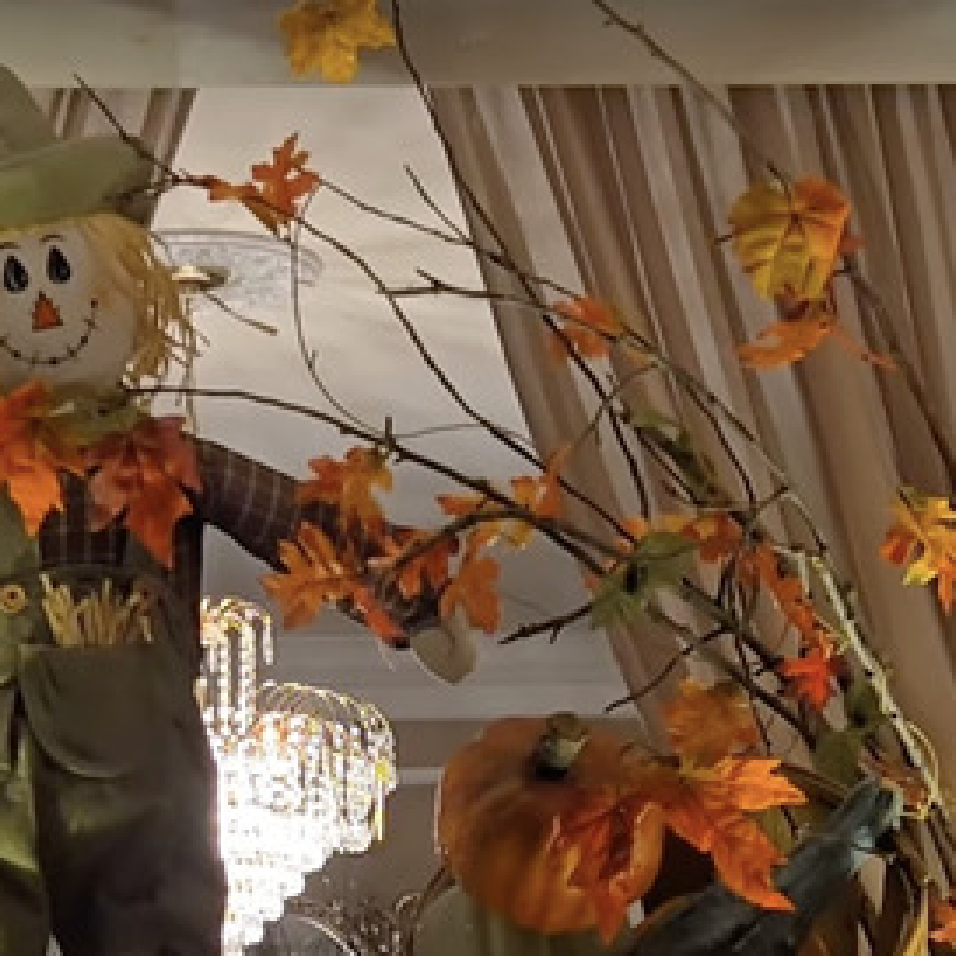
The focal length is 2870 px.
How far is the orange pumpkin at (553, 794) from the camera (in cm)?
196.4
